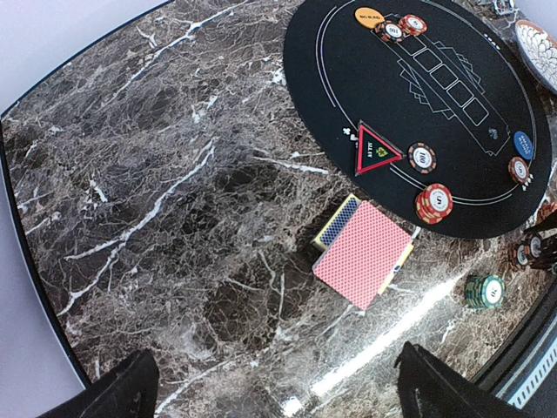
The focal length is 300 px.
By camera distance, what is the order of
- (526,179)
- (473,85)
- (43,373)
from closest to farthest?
1. (43,373)
2. (526,179)
3. (473,85)

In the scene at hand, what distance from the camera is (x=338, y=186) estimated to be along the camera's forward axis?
326 millimetres

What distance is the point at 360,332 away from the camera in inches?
11.43

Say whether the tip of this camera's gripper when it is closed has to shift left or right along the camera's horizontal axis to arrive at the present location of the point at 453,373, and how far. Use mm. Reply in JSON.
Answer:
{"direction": "right", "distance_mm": 50}

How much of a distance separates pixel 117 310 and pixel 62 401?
139 millimetres

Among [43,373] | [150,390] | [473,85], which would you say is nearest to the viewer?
[150,390]

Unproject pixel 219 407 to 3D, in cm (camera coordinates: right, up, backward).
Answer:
(-5.5, -21.1, -26.9)

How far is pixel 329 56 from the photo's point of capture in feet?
1.197

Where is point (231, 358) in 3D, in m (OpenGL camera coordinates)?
(-0.041, -0.154, -0.283)

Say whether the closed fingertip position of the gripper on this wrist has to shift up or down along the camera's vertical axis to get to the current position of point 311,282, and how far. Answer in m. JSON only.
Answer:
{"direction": "down", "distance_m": 0.021}

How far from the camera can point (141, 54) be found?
36.5cm

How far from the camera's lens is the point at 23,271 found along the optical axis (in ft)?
0.971

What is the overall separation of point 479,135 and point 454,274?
203mm

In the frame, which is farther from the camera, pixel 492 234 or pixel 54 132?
pixel 54 132

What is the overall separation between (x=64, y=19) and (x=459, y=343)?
2.310 ft

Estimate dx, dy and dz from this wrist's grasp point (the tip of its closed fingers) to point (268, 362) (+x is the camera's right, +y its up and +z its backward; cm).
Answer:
(-0.5, -10.4, -19.0)

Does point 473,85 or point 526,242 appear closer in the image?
point 526,242

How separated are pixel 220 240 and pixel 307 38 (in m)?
0.299

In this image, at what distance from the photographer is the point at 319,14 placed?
385 mm

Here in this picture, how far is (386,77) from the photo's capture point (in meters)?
0.360

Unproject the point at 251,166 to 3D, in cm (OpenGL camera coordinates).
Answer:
(-2.1, 4.8, -32.9)

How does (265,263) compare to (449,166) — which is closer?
(265,263)

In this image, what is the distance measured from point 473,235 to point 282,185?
249 mm

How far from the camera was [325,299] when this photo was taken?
29.8 centimetres

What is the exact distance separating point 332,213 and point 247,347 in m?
0.168

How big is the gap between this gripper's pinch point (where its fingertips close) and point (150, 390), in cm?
4.6

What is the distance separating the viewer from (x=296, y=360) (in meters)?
0.283
